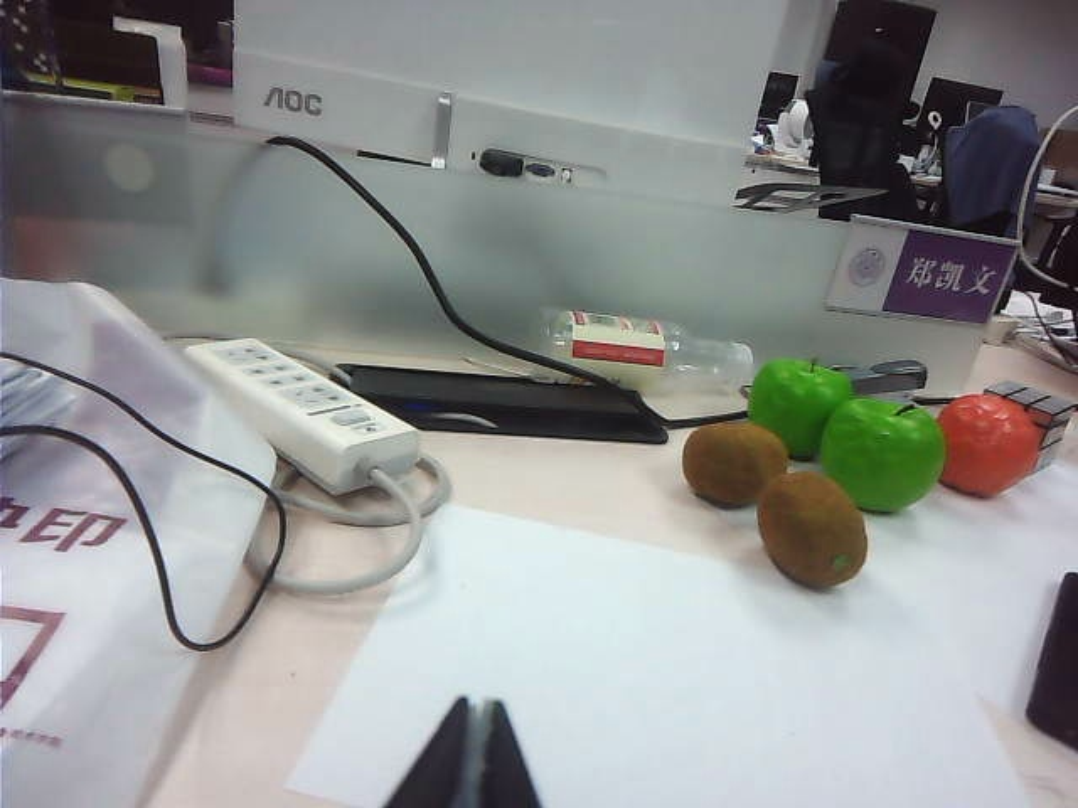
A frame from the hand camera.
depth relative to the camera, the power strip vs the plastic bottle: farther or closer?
closer

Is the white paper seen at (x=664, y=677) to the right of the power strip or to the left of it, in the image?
right

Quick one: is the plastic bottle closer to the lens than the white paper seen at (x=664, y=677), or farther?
farther

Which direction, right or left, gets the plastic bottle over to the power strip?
left

